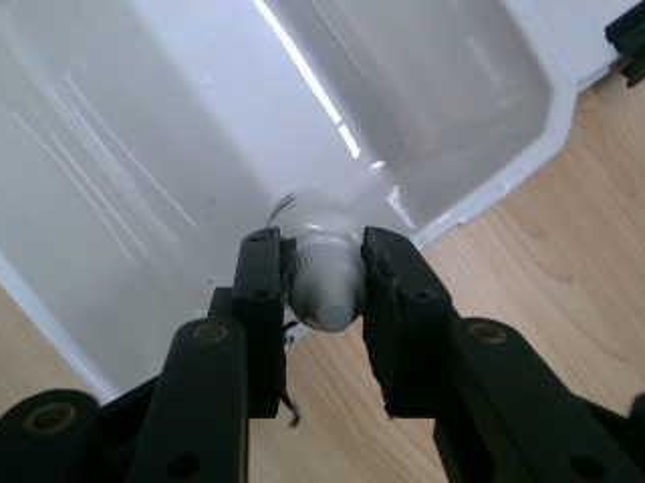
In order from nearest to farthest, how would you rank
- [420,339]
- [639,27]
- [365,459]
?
1. [420,339]
2. [639,27]
3. [365,459]

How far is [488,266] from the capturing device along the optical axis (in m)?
0.28

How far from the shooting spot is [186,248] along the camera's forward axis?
0.839ft

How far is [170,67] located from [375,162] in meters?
0.13

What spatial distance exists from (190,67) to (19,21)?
9.9 cm

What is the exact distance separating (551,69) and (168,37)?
0.20 m

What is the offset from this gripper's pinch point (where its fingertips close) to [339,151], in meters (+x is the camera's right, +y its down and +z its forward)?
(0.010, -0.061, 0.144)

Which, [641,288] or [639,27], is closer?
[639,27]

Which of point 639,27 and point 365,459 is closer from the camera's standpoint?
point 639,27

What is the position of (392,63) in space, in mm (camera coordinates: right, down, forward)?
(39, -100, 250)

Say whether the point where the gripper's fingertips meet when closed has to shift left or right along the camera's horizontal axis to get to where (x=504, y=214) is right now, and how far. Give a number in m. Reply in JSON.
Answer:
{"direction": "right", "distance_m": 0.109}

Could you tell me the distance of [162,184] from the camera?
25.0 cm

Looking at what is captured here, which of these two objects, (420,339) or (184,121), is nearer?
(420,339)

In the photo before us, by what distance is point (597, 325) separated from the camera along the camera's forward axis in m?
0.29

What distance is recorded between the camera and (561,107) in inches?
5.27

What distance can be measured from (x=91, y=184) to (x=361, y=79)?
16.8 centimetres

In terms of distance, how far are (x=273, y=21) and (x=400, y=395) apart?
226 millimetres

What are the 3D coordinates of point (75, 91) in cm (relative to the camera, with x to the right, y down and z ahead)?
(-14.1, -8.6, 23.9)

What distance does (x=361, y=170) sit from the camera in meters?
0.26

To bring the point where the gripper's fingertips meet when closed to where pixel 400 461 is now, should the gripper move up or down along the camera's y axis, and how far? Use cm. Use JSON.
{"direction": "down", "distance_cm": 13.5}

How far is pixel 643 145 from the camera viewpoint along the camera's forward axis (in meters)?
0.27

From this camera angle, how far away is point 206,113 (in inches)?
9.73

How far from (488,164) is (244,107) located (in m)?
0.15

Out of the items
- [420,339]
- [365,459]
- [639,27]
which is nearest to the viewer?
[420,339]

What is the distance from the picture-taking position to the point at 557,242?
0.28 metres

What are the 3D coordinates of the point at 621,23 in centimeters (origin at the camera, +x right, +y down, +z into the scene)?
(14.8, -10.9, 23.0)

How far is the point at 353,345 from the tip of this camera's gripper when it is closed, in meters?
0.17
